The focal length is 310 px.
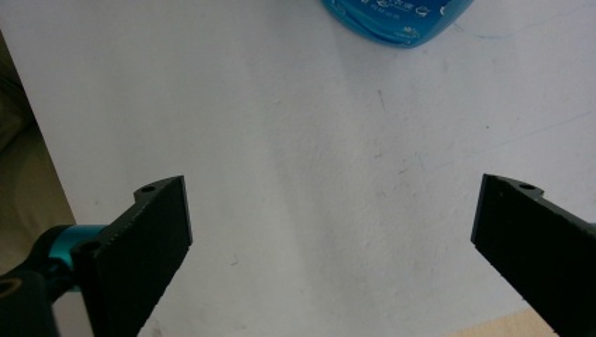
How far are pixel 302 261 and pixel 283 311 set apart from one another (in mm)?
39

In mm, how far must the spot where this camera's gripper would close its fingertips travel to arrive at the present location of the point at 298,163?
105

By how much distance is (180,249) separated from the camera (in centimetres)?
9.4

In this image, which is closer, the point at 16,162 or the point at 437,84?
the point at 437,84

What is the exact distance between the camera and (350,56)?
213 millimetres

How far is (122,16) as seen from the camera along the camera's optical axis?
21.3cm

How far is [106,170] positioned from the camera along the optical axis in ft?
0.72

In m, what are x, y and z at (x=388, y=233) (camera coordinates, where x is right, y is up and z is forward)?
(0.065, -0.047, 0.219)

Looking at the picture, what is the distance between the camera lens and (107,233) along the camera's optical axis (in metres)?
0.07

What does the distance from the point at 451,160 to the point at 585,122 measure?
98mm

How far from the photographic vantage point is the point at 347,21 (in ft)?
0.67

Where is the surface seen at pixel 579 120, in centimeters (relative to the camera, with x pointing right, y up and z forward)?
(20.0, 3.4, 21.5)

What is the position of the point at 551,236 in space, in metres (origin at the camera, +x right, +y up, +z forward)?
(0.058, -0.016, 0.069)

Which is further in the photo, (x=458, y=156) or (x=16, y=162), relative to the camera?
(x=16, y=162)

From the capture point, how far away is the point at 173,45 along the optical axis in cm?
21.4

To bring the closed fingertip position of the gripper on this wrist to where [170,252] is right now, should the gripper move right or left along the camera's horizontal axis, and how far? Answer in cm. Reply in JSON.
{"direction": "left", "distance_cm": 4.5}

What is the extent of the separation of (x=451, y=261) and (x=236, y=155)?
0.17 m

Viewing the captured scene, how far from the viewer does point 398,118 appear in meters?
0.21

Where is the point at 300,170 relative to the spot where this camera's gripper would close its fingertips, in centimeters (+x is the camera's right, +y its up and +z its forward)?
(-0.7, 0.5, 10.5)

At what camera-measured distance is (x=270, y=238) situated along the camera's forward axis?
22.0 centimetres

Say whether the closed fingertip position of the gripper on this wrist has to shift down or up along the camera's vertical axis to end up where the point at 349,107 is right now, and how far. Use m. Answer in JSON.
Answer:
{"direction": "up", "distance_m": 0.049}

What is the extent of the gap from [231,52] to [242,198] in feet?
0.34

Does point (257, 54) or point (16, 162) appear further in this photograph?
point (16, 162)

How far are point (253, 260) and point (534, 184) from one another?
0.21 meters

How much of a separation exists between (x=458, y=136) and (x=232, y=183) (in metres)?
0.16
